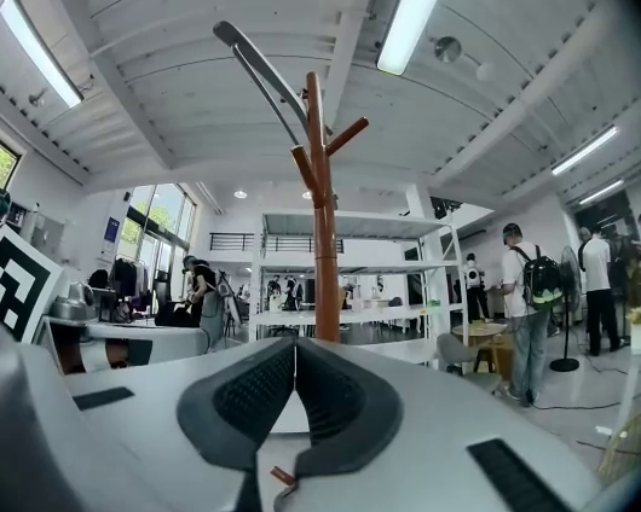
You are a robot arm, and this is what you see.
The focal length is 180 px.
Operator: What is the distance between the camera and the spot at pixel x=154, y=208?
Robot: The scene depth at the spot at pixel x=154, y=208 is 3.90 m.
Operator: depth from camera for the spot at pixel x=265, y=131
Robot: The distance from the camera to the spot at pixel x=265, y=131 comes out to 1.72 m.
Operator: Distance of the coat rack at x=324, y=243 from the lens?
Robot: The distance from the camera to the coat rack at x=324, y=243 comes out to 0.26 m.
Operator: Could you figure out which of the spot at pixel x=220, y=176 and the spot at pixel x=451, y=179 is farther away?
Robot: In terms of distance to the camera, between the spot at pixel x=220, y=176 and the spot at pixel x=451, y=179 the larger belongs to the spot at pixel x=451, y=179.
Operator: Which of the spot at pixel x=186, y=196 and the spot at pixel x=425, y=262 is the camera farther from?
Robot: For the spot at pixel x=186, y=196 versus the spot at pixel x=425, y=262, the deeper object is the spot at pixel x=186, y=196.
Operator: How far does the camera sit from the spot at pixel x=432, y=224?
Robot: From the lens, the spot at pixel x=432, y=224 is about 1.76 m away.
